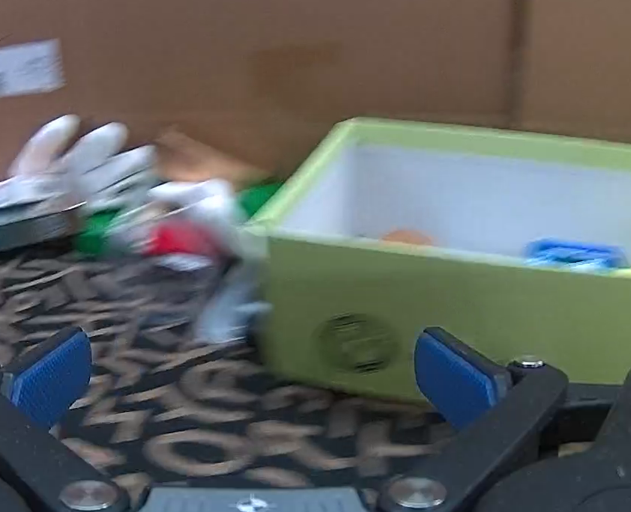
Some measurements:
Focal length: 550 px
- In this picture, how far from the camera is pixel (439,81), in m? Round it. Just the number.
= 0.36
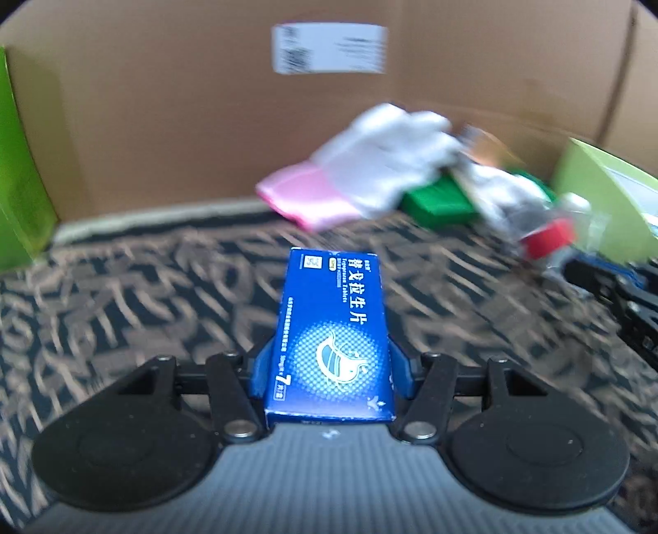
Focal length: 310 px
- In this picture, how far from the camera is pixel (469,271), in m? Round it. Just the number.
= 0.21
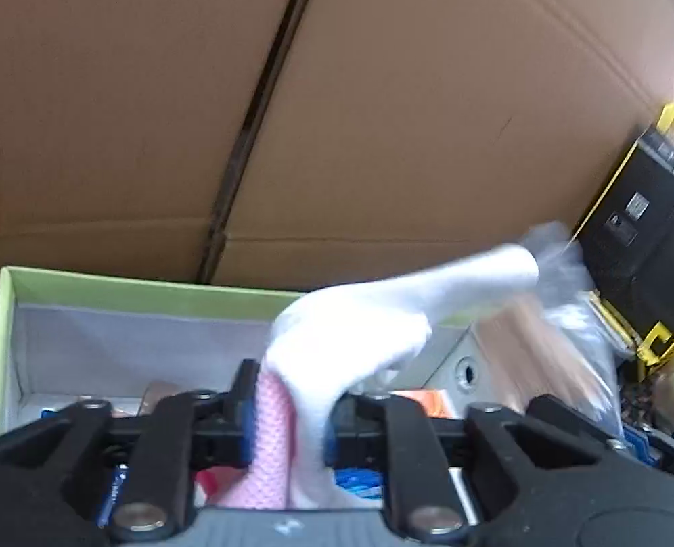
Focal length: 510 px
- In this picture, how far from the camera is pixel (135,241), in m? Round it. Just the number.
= 0.26
